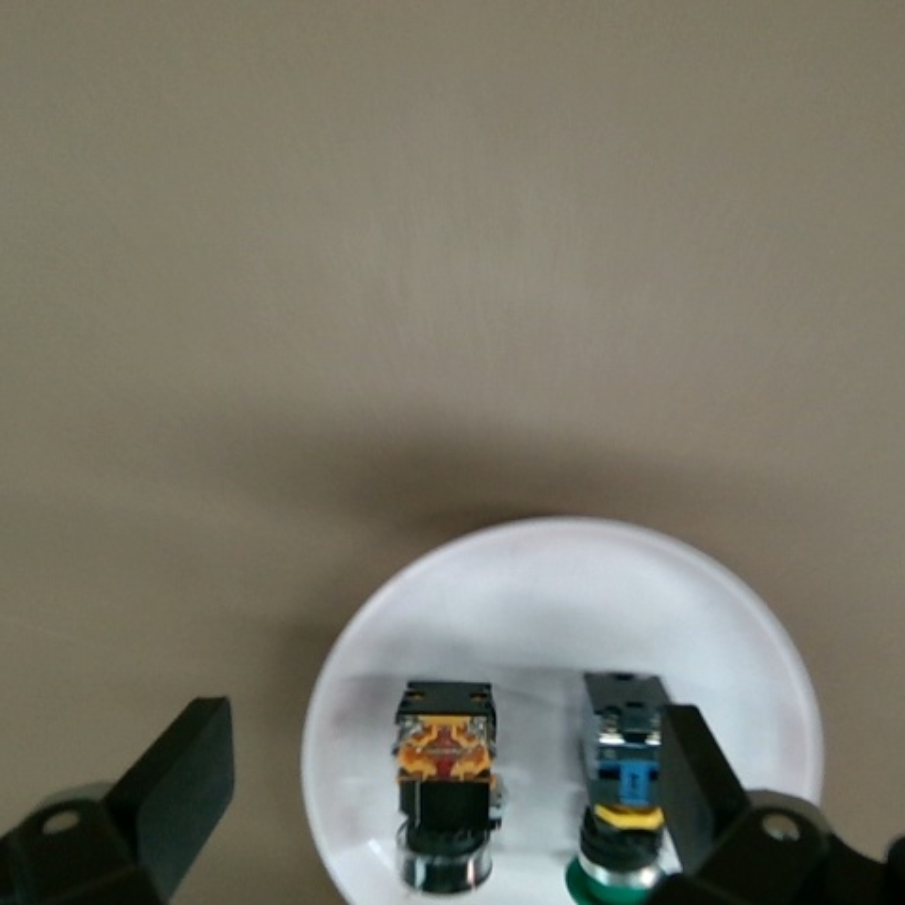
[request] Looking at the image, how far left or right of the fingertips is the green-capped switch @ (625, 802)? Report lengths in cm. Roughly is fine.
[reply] Right by 5cm
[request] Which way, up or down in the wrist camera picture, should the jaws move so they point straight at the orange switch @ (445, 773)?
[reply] Down
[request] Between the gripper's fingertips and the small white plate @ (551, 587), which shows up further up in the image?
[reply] The small white plate @ (551, 587)
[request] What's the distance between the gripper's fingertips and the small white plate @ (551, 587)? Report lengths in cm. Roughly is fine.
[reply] 11cm
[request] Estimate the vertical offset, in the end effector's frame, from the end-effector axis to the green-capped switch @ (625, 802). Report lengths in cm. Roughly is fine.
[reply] Down by 6cm
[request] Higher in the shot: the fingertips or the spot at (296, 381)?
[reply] The spot at (296, 381)
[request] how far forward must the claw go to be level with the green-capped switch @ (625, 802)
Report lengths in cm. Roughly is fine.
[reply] 7cm
